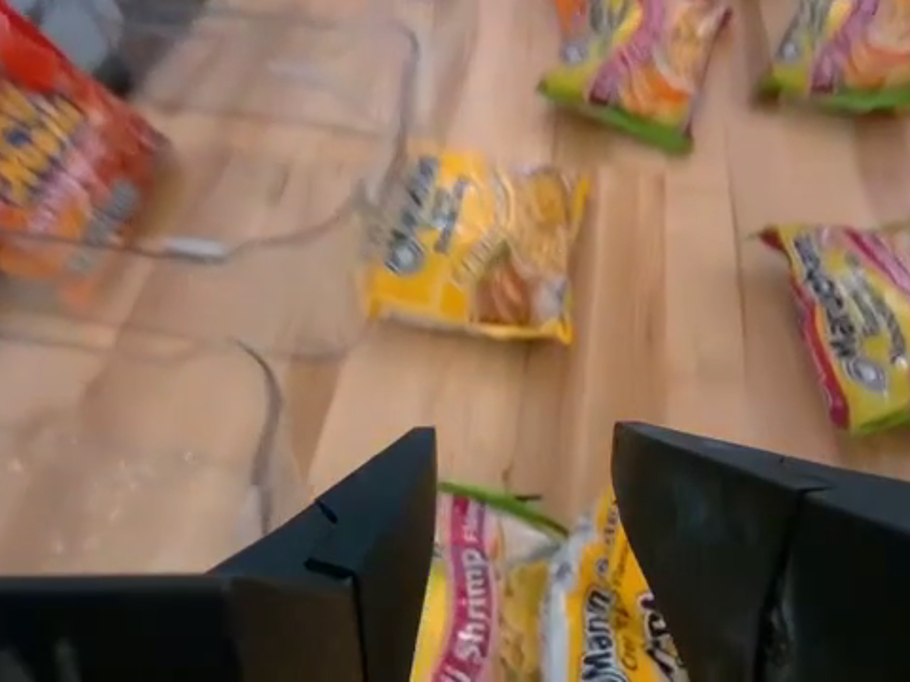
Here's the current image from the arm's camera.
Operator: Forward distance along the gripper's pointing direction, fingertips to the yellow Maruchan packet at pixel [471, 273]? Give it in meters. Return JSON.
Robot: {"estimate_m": 0.224}
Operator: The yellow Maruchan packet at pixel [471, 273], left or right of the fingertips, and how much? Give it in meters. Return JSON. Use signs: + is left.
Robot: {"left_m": 0.008}
